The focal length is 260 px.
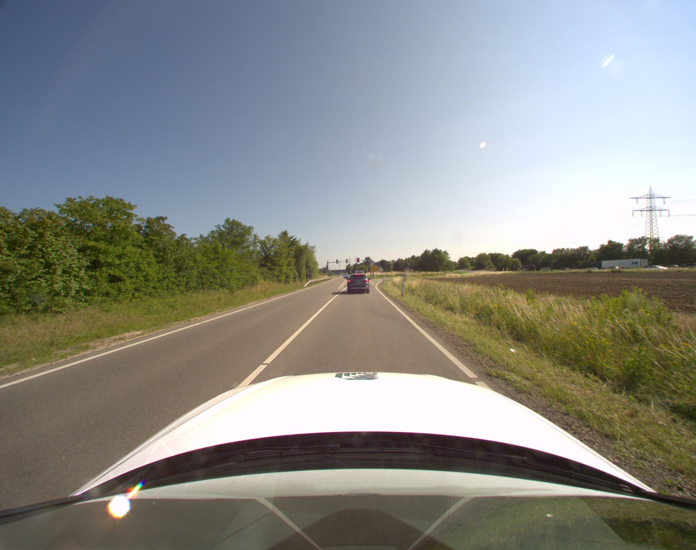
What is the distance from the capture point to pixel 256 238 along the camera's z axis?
102 feet

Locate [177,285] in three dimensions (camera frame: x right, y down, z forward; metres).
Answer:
(-9.19, 0.61, 13.63)

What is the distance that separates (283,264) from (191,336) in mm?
27347

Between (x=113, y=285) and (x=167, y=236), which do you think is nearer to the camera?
(x=113, y=285)

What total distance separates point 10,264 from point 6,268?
0.47ft

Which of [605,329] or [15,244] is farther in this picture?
[15,244]

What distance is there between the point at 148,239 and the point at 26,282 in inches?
224

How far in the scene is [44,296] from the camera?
287 inches

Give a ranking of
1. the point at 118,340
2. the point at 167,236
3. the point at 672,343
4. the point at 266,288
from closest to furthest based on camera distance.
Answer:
the point at 672,343 → the point at 118,340 → the point at 167,236 → the point at 266,288

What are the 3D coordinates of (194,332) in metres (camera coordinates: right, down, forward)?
(-4.37, 1.60, 7.18)

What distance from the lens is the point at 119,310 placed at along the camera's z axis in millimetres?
9458

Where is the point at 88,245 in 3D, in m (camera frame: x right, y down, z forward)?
(-9.20, -0.97, 9.06)

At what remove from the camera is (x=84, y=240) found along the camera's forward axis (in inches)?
380

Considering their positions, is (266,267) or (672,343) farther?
(266,267)

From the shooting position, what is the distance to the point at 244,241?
28.3 meters

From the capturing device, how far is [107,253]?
32.6ft

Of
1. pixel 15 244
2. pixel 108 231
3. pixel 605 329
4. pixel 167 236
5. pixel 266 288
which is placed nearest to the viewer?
pixel 605 329

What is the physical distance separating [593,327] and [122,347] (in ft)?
32.0

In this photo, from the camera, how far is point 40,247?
7.89m

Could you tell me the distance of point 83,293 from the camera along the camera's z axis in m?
8.72

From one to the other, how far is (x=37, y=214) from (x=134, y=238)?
396 centimetres

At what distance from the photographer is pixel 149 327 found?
8055 mm

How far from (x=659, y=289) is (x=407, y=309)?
12581 millimetres
